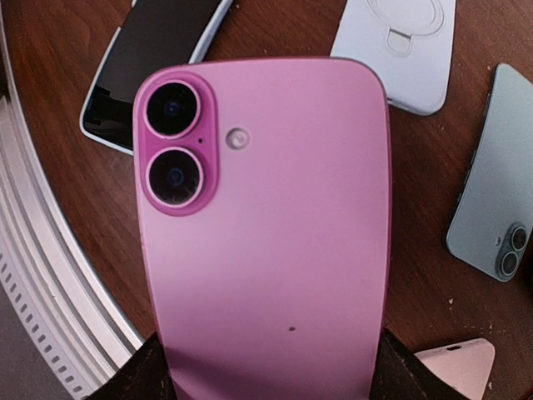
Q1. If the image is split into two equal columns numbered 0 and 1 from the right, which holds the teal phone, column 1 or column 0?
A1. column 0

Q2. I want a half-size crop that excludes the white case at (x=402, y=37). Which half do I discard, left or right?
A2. right

